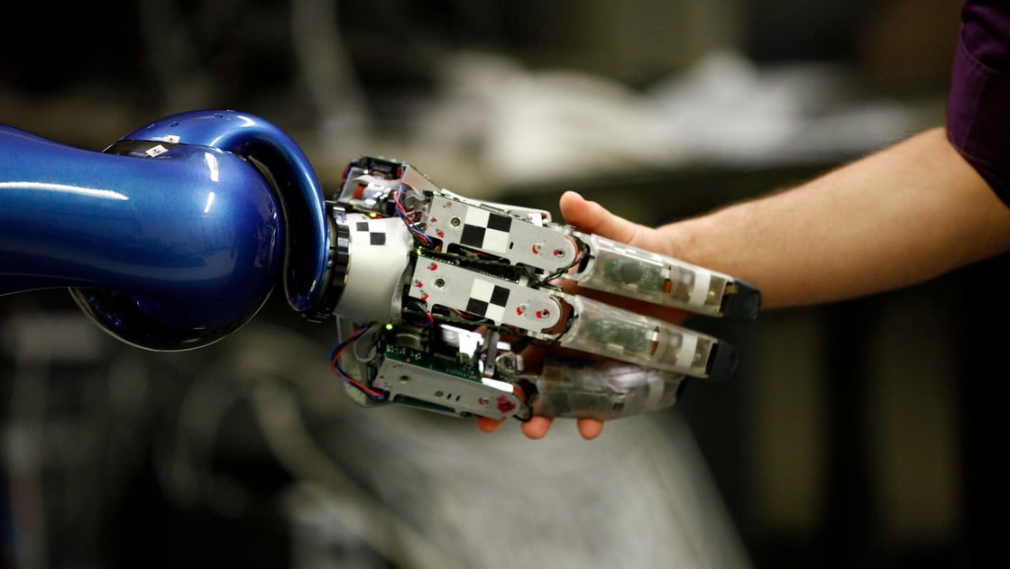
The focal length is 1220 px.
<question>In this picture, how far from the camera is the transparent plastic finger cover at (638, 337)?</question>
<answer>~654 mm</answer>
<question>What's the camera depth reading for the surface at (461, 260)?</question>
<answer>~613 mm</answer>
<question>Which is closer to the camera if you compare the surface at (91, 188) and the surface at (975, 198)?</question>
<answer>The surface at (91, 188)</answer>
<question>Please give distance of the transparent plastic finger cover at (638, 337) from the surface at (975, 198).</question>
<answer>~225 mm</answer>
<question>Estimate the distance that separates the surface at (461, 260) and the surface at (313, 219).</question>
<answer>~76 mm</answer>
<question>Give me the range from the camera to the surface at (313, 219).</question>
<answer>~592 mm</answer>
